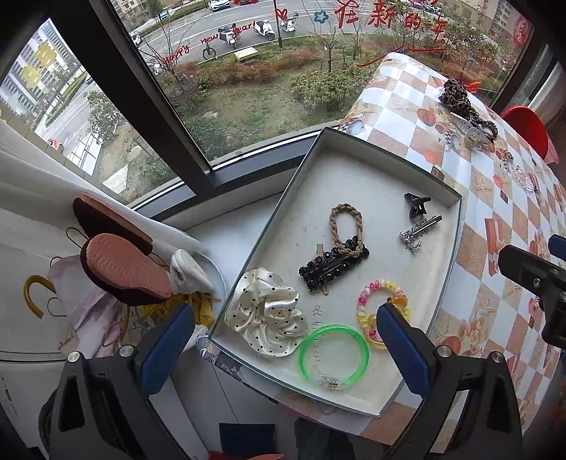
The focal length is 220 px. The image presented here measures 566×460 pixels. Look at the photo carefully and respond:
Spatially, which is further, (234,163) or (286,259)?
(234,163)

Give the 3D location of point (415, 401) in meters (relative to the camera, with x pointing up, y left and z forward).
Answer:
(-0.212, -0.173, 0.193)

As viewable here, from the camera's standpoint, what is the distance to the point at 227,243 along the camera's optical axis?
88.1cm

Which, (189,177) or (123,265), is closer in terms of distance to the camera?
(123,265)

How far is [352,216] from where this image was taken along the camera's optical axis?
258mm

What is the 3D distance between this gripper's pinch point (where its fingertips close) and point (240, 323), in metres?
0.100

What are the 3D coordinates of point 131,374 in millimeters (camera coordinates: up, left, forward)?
(-44, 51, 49)

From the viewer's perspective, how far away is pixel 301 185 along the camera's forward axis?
275mm

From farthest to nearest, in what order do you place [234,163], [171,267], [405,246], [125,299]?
[234,163] → [171,267] → [125,299] → [405,246]

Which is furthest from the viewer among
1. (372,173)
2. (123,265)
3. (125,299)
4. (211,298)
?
(211,298)

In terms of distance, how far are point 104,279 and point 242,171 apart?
0.585m

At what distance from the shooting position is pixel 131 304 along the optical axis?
0.358 metres

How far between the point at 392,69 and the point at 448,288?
0.476 m

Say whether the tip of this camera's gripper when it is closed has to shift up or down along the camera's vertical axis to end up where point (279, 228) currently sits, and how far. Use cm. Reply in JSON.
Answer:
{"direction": "up", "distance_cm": 5.1}

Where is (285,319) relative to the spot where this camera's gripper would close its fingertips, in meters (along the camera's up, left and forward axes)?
(-0.040, 0.000, 0.070)

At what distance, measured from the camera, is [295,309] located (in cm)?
21.9

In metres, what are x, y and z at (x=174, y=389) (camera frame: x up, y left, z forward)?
(-0.681, 0.511, 0.739)

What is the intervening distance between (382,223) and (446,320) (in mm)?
161

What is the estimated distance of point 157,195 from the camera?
763 mm

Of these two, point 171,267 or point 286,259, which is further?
point 171,267

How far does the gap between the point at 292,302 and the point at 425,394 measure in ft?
0.491

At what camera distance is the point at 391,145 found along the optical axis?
0.936ft

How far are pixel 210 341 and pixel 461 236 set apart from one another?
0.359m

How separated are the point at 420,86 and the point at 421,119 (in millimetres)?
133

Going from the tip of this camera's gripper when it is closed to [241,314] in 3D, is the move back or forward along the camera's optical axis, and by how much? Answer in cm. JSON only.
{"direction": "forward", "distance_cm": 7.0}

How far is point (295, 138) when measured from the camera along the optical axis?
2.505ft

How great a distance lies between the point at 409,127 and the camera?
29.4 centimetres
